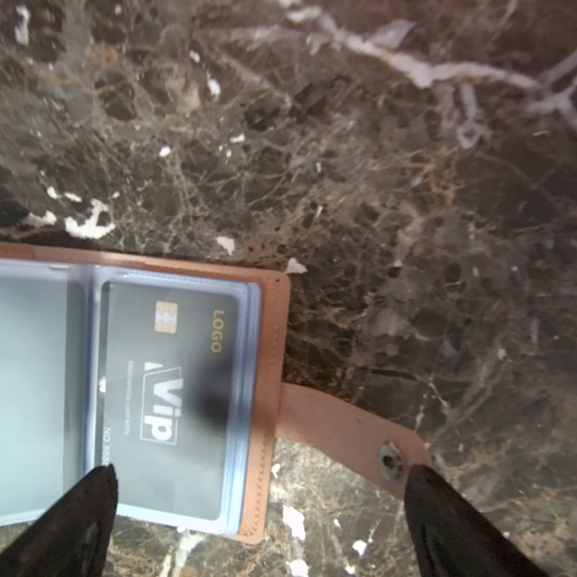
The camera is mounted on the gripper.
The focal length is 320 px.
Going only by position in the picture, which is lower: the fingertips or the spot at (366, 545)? The spot at (366, 545) is lower in the picture.
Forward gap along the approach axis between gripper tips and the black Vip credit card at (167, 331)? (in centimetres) About 4.4 cm, forward only.
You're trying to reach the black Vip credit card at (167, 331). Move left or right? Left for the black Vip credit card at (167, 331).
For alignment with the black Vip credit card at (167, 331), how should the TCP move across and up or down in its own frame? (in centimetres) Move 3.6 cm to the left and 2.0 cm up.
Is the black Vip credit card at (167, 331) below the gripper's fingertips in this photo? No.
